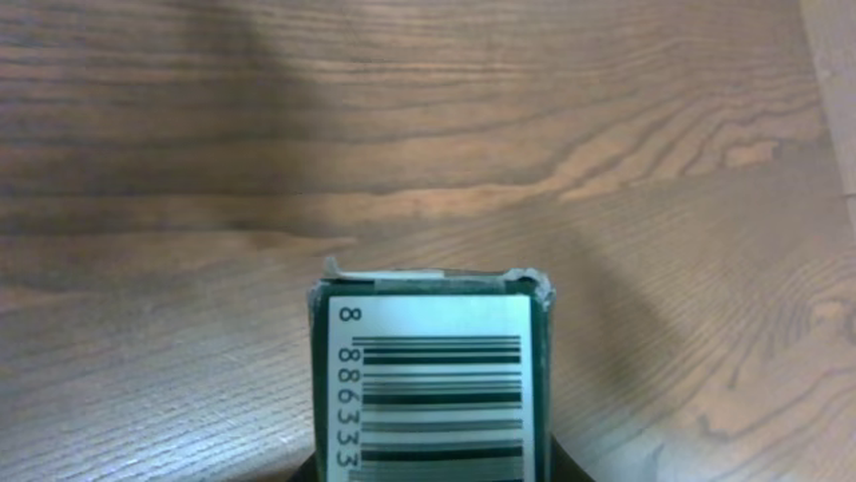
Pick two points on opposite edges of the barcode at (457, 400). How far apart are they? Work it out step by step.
Actual span ≈ 2.8 cm
Endpoints: (337, 400), (527, 400)
Apparent span = 527 - 337 = 190 px
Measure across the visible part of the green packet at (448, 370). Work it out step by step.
Actual span ≈ 3.4 cm
Endpoints: (313, 370), (549, 370)
Apparent span = 549 - 313 = 236 px
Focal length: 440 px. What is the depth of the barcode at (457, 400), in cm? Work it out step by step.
Distance = focal length · actual span / apparent span = 440 · 2.8 / 190 = 6.5 cm
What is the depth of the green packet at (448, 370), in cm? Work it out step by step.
Distance = focal length · actual span / apparent span = 440 · 3.4 / 236 = 6.3 cm
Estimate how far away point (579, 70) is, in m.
0.30
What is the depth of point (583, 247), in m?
0.28
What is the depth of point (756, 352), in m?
0.38
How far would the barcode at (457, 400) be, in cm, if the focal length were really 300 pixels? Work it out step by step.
Distance = focal length · actual span / apparent span = 300 · 2.8 / 190 = 4.4 cm
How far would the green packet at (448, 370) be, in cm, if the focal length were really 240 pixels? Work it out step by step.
Distance = focal length · actual span / apparent span = 240 · 3.4 / 236 = 3.5 cm
